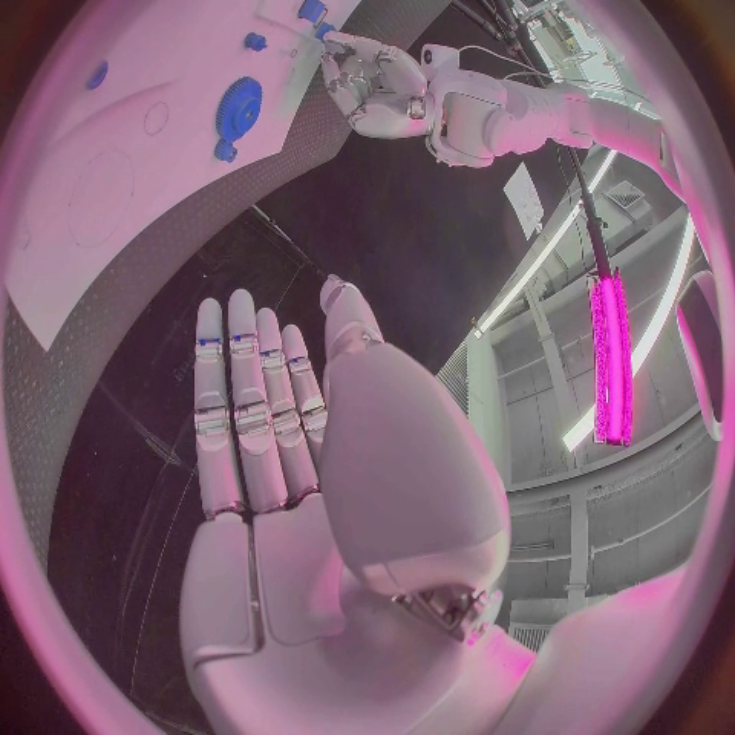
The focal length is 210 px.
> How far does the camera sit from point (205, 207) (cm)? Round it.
20 cm
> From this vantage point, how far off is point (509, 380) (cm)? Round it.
292 cm
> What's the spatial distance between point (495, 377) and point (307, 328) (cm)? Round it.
305 cm
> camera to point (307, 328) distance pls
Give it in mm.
891 mm
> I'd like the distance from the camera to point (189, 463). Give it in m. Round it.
0.52 m
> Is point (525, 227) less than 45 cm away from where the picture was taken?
no
